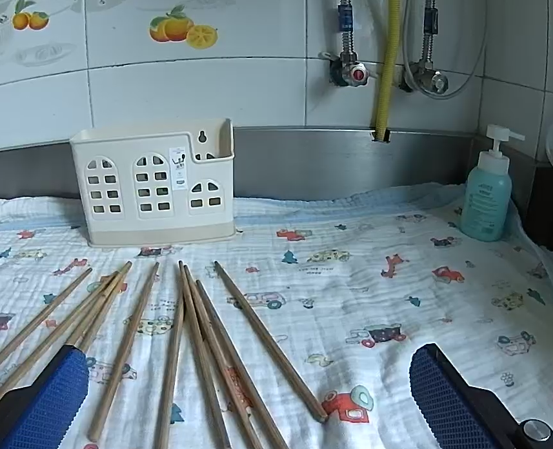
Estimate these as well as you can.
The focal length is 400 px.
Checking: how far is the surface at (268, 156) from the surface at (315, 426)? Round it. Answer in a sentence. The segment joining the surface at (268, 156) and the surface at (315, 426) has a length of 42 centimeters.
Give me the range from the camera to the surface at (171, 38). Round it. Tell me briefly. The surface at (171, 38) is at a depth of 52 centimeters.
How far from the surface at (153, 291) is the surface at (34, 66)? Round it. Answer in a sentence. The direct distance between the surface at (34, 66) and the surface at (153, 291) works out to 41 centimeters.
Determine whether the surface at (268, 156) is positioned at a distance of less than 30 centimeters from the camera. (yes/no) No
What is the distance between the camera and the surface at (34, 66)? Round it. Answer in a sentence. The surface at (34, 66) appears at a camera distance of 50 centimeters.
Which one is farther, camera-wise: the surface at (153, 291) or the surface at (57, 188)? Answer in a sentence. Checking the surface at (153, 291) against the surface at (57, 188), the farther from the camera turns out to be the surface at (57, 188).
Which one is more distant from the lens: the surface at (348, 36) or the surface at (315, 426)? Answer in a sentence. Of the two, the surface at (348, 36) and the surface at (315, 426), the farther is the surface at (348, 36).
